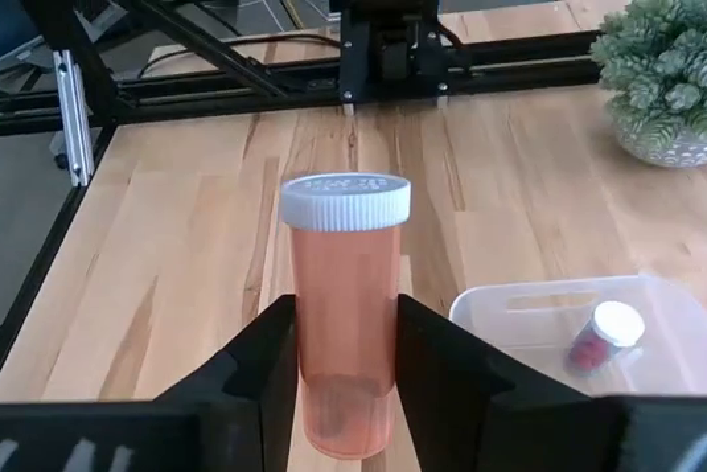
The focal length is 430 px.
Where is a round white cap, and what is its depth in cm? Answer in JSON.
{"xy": [619, 321], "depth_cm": 25.6}
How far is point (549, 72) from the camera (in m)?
0.474
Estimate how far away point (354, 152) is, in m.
0.463
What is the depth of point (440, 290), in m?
0.354
